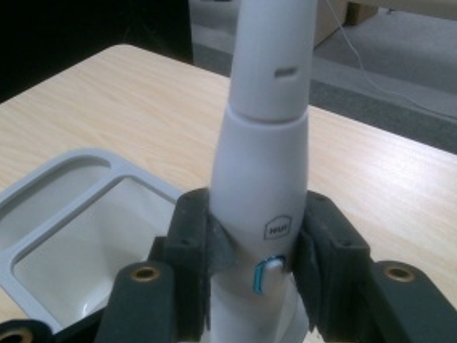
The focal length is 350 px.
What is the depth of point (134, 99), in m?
0.43
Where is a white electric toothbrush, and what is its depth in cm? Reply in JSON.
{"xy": [263, 161], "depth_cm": 8.1}
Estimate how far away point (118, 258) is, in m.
0.24
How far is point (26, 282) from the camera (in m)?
0.15
